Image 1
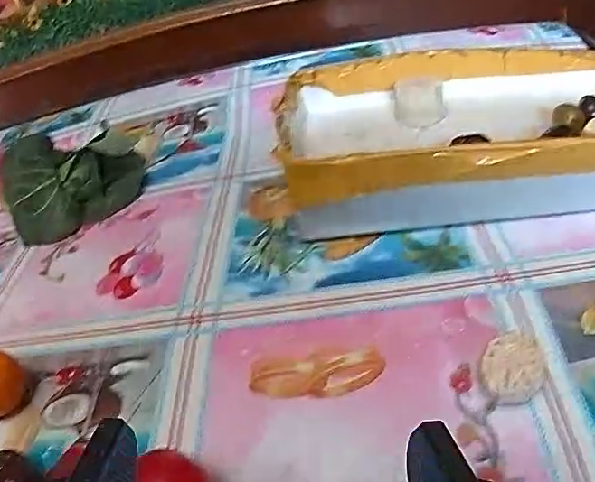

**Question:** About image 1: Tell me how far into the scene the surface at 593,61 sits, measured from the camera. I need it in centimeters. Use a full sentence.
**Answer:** Relative to the camera, the surface at 593,61 sits at a depth of 40.0 cm.

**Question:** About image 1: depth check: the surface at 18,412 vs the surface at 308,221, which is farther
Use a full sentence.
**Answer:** Out of the surface at 18,412 and the surface at 308,221, the one further from the camera is the surface at 308,221.

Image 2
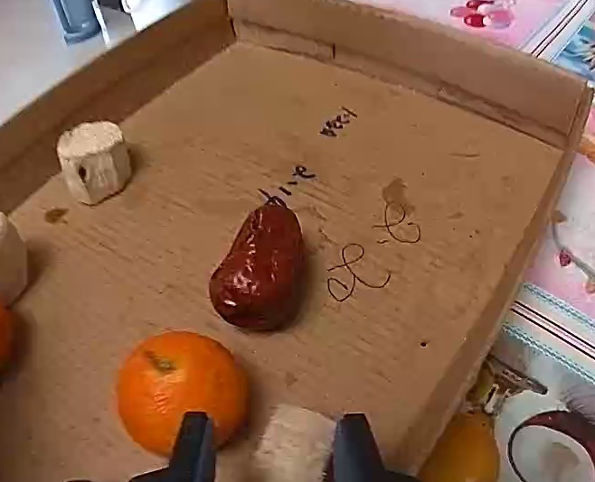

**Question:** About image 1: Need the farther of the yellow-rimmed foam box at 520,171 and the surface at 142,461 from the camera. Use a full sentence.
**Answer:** Of the pair the yellow-rimmed foam box at 520,171 and the surface at 142,461, the one farther out is the yellow-rimmed foam box at 520,171.

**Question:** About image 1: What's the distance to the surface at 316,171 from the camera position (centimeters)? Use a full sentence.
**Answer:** The range from the camera to the surface at 316,171 is 26.6 cm.

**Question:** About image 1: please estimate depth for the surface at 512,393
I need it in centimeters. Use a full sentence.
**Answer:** The surface at 512,393 has a depth from the camera of 17.5 cm.

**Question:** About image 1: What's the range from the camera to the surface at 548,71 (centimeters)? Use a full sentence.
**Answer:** Relative to the camera, the surface at 548,71 sits at a depth of 40.4 cm.

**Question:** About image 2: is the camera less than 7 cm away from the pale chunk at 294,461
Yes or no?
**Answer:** no

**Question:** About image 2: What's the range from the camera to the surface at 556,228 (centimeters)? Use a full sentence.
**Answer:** The surface at 556,228 appears at a camera distance of 20.2 cm.

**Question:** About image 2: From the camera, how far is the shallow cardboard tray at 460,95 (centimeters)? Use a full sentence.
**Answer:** From the lens, the shallow cardboard tray at 460,95 is about 24.7 cm away.

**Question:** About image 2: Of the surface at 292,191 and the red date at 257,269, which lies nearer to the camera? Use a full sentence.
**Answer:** In the comparison between the surface at 292,191 and the red date at 257,269, the closer to the camera is the red date at 257,269.

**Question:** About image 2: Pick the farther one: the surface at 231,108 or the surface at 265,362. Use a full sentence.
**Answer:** Given the surface at 231,108 and the surface at 265,362, the farther one from the lens is the surface at 231,108.

